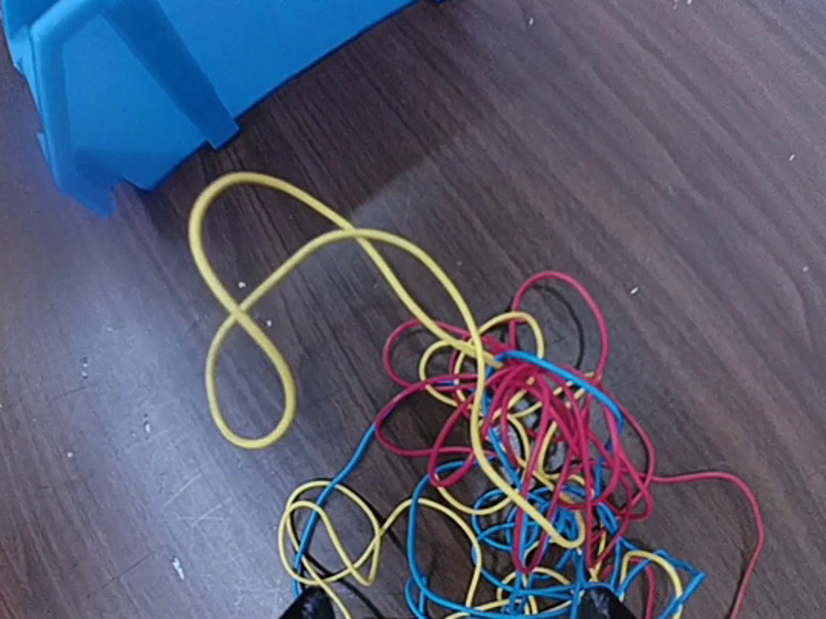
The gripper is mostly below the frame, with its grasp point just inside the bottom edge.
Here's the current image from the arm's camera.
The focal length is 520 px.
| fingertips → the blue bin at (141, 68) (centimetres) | 20.8 |
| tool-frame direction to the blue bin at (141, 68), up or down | up |
